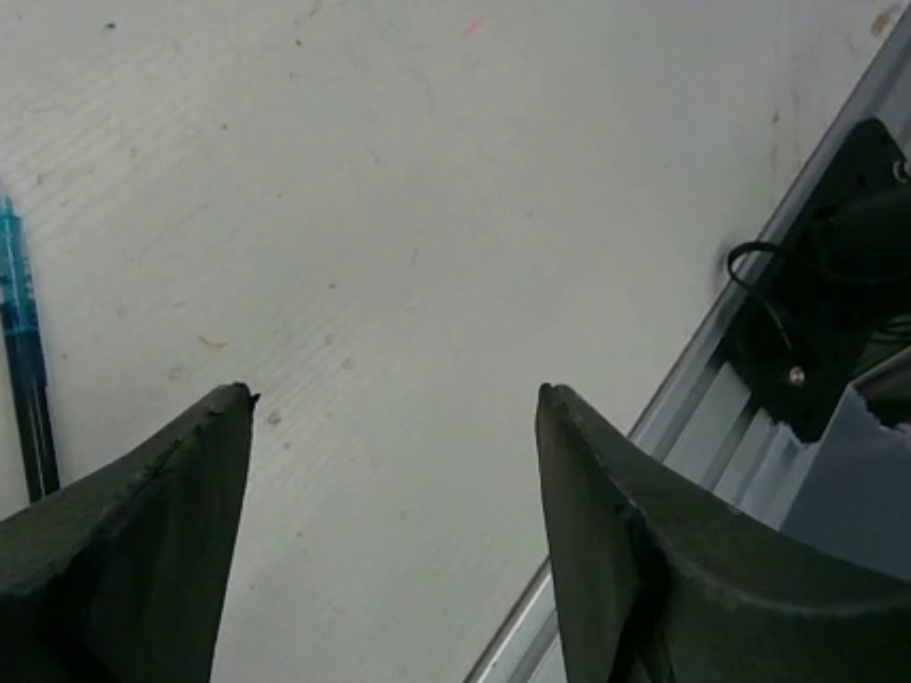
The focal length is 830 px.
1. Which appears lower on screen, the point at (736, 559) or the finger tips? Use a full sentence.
The point at (736, 559) is lower in the image.
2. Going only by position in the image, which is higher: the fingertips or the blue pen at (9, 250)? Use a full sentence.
In the image, the blue pen at (9, 250) appears higher than the fingertips.
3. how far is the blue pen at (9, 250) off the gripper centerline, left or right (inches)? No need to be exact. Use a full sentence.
Lining my fingers up with the blue pen at (9, 250) takes a sideways move of 5 inches to the left.
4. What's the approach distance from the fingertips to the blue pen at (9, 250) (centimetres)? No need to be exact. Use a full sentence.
The axial distance from the jaws to the blue pen at (9, 250) is 8 centimetres.
